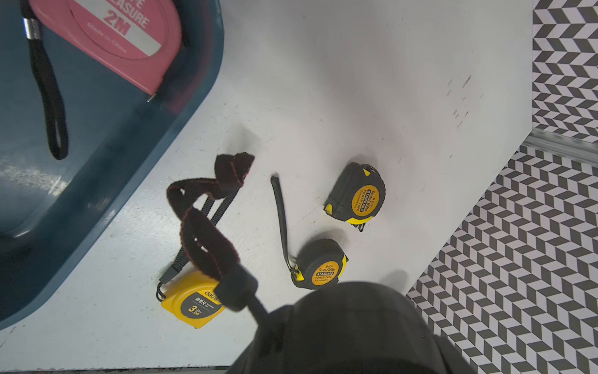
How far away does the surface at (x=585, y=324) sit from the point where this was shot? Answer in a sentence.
From where the picture was taken, the surface at (x=585, y=324) is about 395 millimeters away.
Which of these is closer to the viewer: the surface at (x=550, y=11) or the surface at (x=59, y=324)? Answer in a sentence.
From the camera's viewpoint, the closer of the surface at (x=550, y=11) and the surface at (x=59, y=324) is the surface at (x=59, y=324).
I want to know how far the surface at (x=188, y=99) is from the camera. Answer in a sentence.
The distance between the lens and the surface at (x=188, y=99) is 171 millimeters.
